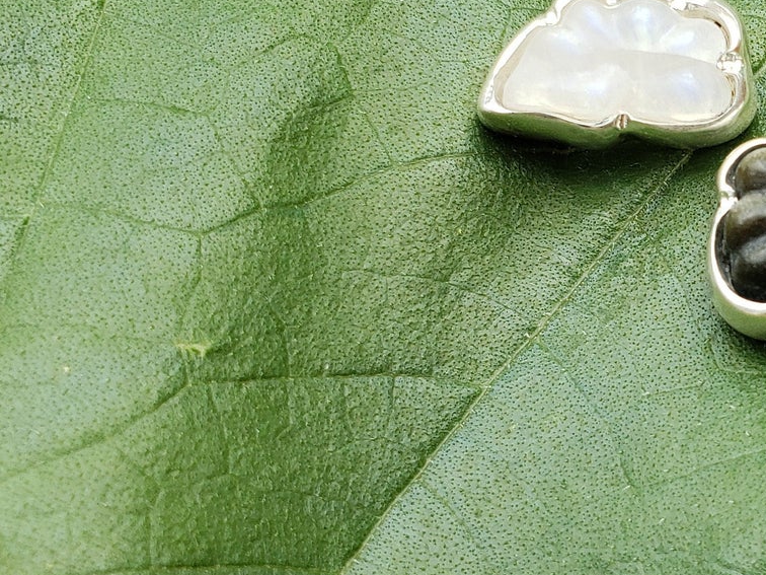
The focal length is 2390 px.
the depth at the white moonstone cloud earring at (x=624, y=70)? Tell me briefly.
The white moonstone cloud earring at (x=624, y=70) lies at roughly 0.112 m from the camera.
